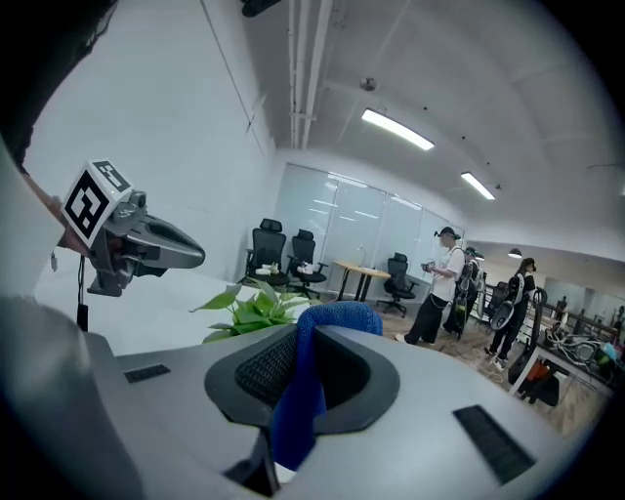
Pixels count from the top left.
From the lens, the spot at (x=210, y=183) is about 3.3 ft away.
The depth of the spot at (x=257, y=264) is 6.6 ft.
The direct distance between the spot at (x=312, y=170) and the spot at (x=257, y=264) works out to 6.5 ft.
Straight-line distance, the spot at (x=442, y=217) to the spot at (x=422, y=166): 4.6 ft.
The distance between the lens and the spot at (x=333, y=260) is 9.5 ft.
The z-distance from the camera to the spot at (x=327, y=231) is 9.2 ft.
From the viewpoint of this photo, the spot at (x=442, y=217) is 9.9 ft away.
